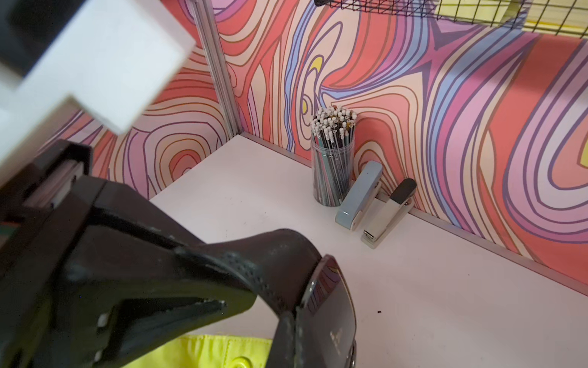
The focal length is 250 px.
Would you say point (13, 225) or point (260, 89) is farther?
point (260, 89)

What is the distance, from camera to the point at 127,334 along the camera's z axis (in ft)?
0.383

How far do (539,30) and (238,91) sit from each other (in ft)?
2.184

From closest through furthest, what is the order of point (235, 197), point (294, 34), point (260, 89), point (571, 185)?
point (571, 185), point (294, 34), point (235, 197), point (260, 89)

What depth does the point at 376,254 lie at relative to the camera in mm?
482

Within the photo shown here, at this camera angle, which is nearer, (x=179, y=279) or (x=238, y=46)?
(x=179, y=279)

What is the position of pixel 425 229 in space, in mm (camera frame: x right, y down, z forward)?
(266, 85, 509)

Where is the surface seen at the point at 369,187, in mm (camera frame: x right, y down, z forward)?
(156, 6, 517)

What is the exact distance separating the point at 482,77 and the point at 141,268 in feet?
1.534

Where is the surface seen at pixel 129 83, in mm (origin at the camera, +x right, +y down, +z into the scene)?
(-43, -24, 66)

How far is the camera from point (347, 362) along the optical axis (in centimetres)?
10.6

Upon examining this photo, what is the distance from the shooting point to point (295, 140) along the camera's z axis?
2.260ft

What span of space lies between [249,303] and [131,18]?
0.122 meters

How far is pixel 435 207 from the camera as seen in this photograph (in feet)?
1.747

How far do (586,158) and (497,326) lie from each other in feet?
0.851

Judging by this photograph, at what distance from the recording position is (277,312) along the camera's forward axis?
0.308 feet

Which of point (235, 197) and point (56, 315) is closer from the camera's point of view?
point (56, 315)

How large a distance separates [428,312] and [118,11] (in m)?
0.492

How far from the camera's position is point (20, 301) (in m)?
0.069

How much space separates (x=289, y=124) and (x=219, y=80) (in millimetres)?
235

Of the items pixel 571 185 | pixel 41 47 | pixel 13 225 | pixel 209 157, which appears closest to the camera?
pixel 41 47

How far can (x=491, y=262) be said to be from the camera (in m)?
0.451

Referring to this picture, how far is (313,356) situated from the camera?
0.071 meters
